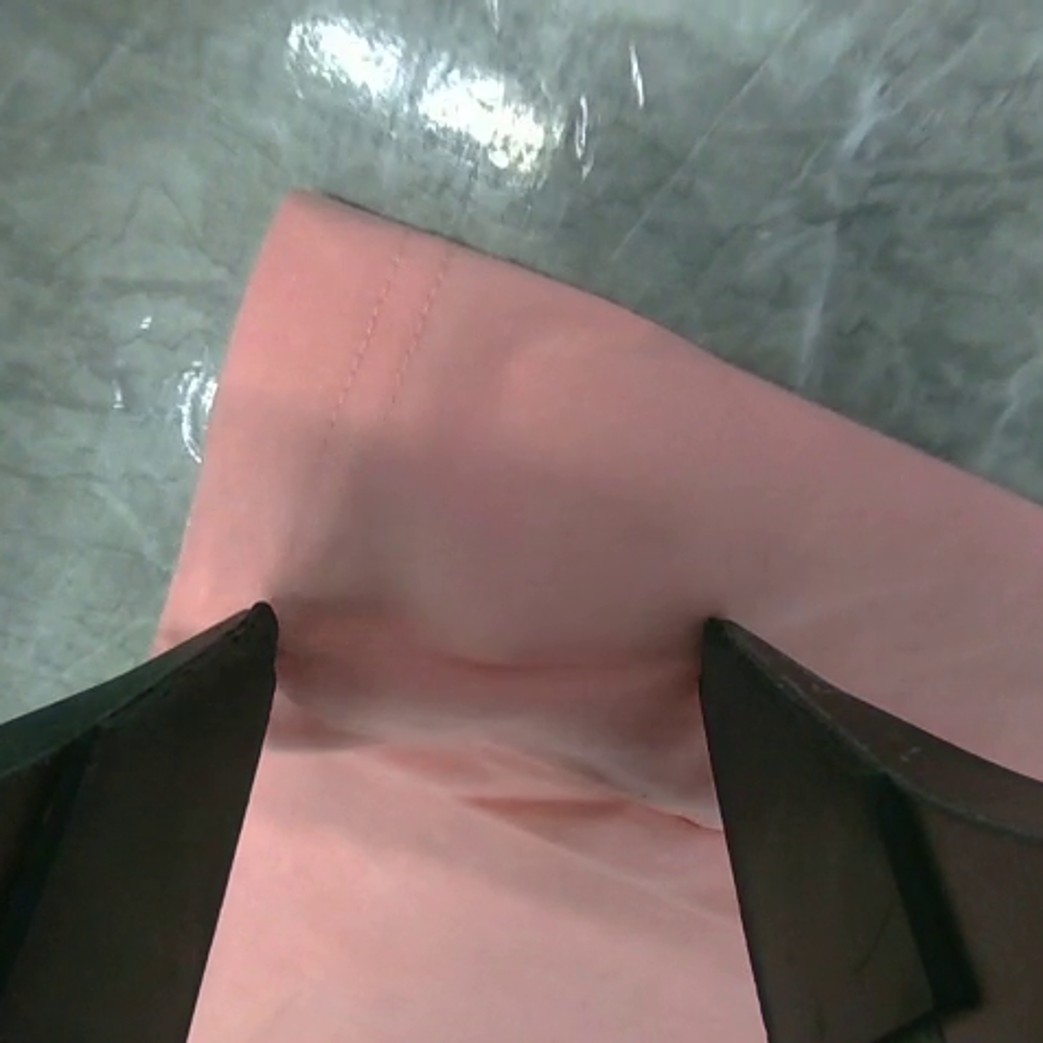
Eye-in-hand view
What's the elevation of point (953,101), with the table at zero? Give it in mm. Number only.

0

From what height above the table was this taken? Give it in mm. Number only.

140

